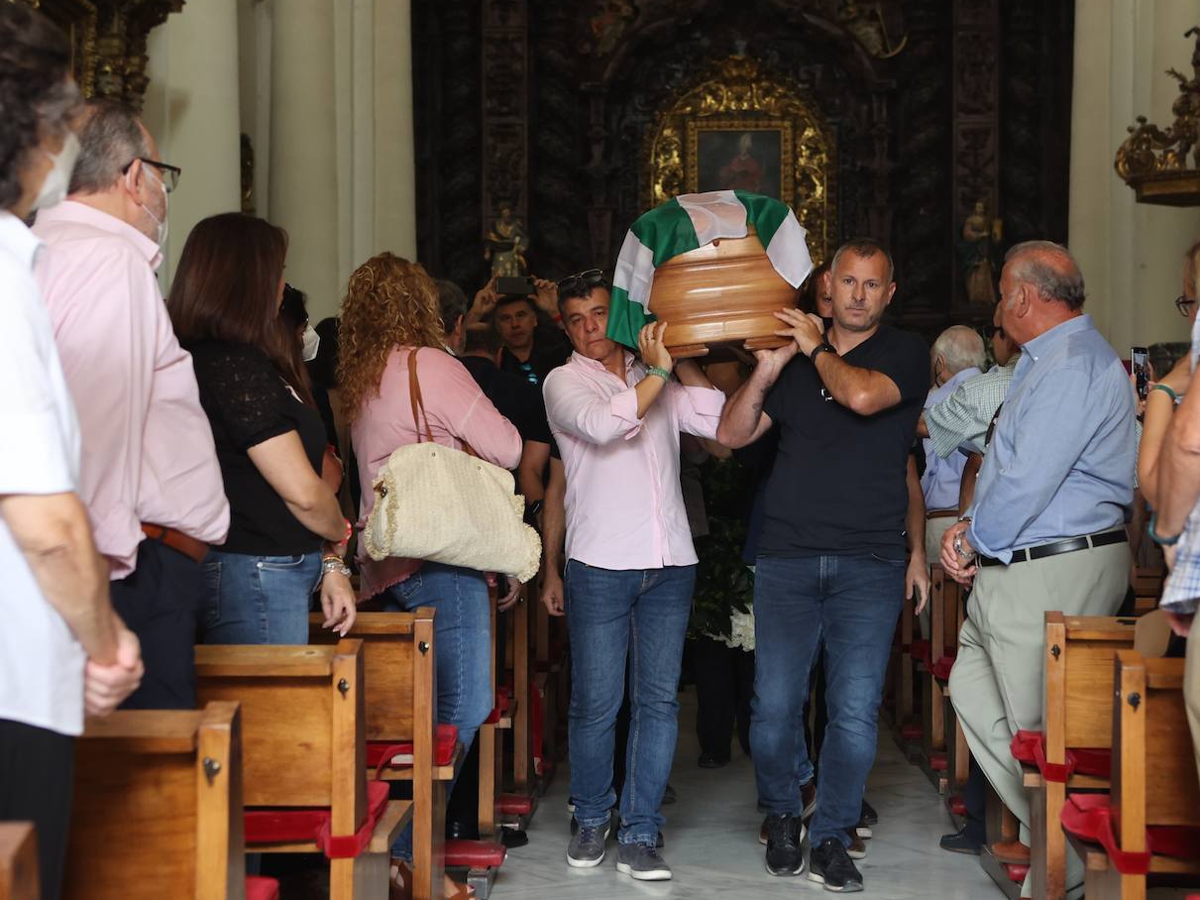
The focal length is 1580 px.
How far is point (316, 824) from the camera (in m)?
3.133
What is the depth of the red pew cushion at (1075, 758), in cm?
377.1
